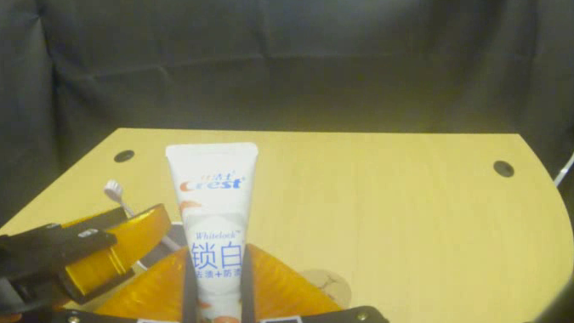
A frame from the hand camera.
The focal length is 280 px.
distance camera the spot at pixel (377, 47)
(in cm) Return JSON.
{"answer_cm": 48.8}
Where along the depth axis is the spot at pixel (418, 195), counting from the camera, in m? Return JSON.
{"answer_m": 0.410}
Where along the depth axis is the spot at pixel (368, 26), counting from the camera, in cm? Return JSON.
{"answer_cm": 46.6}
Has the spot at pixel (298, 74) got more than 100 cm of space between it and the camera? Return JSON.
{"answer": false}
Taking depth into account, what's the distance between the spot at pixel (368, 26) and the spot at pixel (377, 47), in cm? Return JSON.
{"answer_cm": 4.9}
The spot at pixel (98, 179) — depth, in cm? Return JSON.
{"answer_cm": 49.7}
